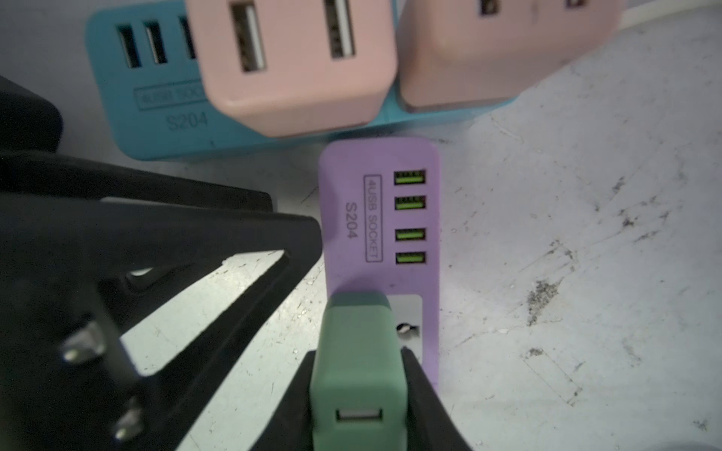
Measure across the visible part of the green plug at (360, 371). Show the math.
Physical span ≈ 2.5 cm
Edges: (313, 371), (404, 371)
Apparent span = 404 − 313 = 91 px
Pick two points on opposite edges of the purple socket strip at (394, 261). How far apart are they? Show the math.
Physical span ≈ 4.7 cm
Edges: (325, 261), (439, 261)
Apparent span = 439 − 325 = 114 px
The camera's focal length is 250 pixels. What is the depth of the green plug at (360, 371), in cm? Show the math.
Depth = focal length × physical span ÷ apparent span = 250 × 2.5 ÷ 91 = 6.9 cm
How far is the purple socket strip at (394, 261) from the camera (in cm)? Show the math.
Depth = focal length × physical span ÷ apparent span = 250 × 4.7 ÷ 114 = 10.3 cm
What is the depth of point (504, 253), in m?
0.143
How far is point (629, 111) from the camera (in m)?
0.132
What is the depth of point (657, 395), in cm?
16.6
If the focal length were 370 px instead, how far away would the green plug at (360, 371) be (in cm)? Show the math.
Depth = focal length × physical span ÷ apparent span = 370 × 2.5 ÷ 91 = 10.2 cm
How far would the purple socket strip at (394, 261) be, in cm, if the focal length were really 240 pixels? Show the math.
Depth = focal length × physical span ÷ apparent span = 240 × 4.7 ÷ 114 = 9.9 cm
